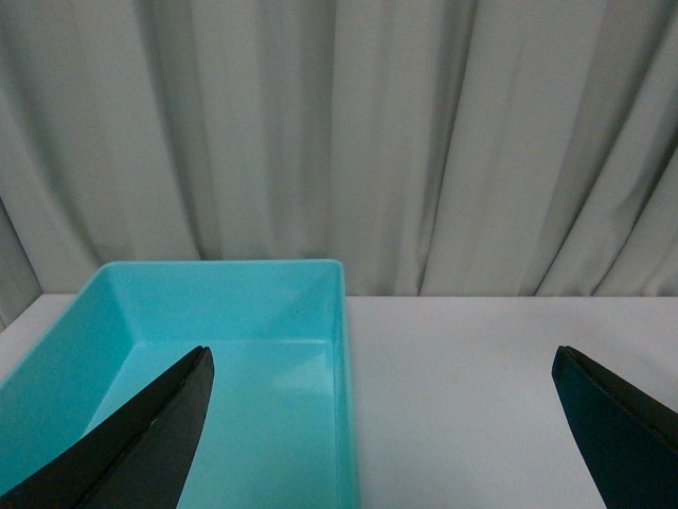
Along the gripper's pointing direction, how far is the fingertip plane from the turquoise bin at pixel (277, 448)? Round it.
~6 in
Distance and direction, both horizontal and vertical, from the gripper's aim to the turquoise bin? Round it.
left: 2 in; down: 10 in
